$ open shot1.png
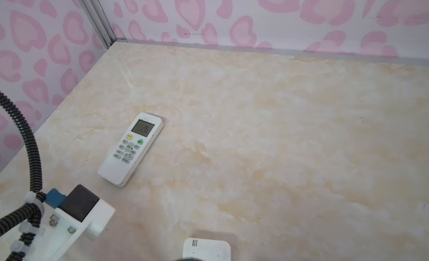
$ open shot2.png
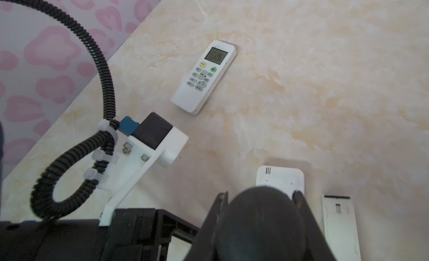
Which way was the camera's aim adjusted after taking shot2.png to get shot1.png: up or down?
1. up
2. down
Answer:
1. up
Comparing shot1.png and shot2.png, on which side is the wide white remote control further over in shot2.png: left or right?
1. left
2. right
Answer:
2. right
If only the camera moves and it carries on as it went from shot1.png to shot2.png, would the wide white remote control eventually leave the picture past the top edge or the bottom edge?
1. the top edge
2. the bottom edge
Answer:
1. the top edge
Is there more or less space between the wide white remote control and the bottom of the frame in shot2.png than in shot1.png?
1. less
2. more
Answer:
2. more
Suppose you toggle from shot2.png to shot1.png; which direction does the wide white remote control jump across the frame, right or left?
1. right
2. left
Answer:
2. left
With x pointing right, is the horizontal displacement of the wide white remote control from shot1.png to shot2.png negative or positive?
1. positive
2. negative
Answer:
1. positive
